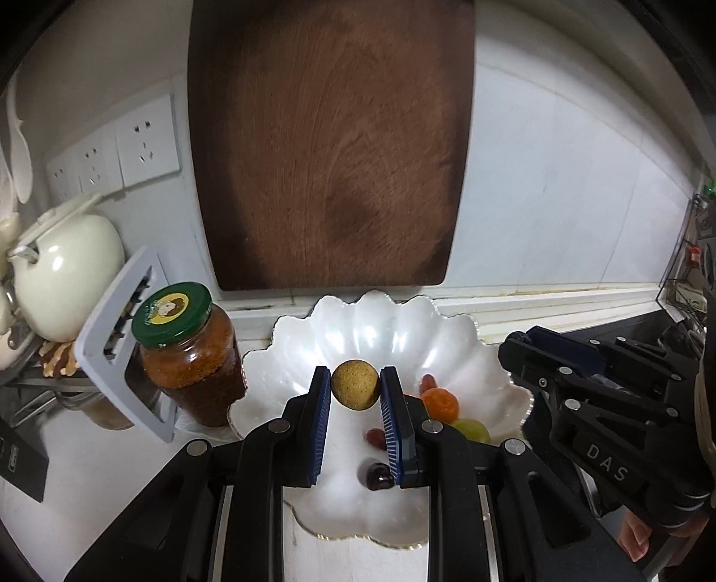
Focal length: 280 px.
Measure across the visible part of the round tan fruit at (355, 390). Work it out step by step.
Physical size ≈ 2.3 cm
Opposite edges: (355, 359), (355, 410)
Size in pixels = 410 - 359 = 51 px
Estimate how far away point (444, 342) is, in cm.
32.6
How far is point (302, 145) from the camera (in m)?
0.213
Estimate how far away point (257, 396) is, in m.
0.245
